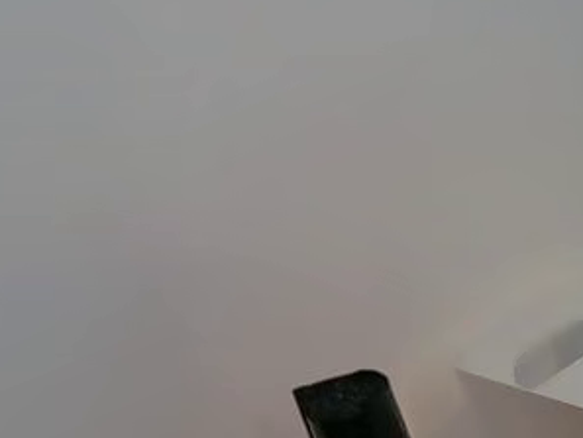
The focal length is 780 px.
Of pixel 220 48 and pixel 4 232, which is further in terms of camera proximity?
pixel 220 48

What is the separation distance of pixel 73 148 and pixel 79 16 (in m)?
0.070

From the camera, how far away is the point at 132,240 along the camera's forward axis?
44.3cm

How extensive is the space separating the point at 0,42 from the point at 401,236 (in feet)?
0.887

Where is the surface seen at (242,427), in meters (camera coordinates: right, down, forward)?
(-0.031, 0.130, 0.477)

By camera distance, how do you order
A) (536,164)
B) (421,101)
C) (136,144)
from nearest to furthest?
(136,144) < (421,101) < (536,164)

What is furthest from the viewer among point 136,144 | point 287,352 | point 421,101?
point 421,101

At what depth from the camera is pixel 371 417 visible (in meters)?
0.354

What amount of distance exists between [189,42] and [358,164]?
0.430 feet

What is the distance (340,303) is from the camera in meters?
0.503

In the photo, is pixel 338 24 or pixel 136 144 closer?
pixel 136 144

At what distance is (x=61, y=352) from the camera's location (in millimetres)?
428

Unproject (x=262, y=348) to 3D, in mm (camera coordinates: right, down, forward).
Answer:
(-18, 81, 480)

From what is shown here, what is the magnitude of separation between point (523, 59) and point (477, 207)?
0.111 meters

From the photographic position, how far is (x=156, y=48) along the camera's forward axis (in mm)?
445

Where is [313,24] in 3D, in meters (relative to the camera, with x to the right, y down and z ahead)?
(0.013, -0.119, 0.485)

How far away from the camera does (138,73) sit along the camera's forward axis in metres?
0.441

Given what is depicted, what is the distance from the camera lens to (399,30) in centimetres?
51.2

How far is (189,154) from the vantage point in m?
0.455

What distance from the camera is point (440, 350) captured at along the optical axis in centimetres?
54.0

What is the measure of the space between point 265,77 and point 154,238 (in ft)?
0.387

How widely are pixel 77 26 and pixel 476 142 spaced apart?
0.275m

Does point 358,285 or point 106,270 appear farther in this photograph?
point 358,285
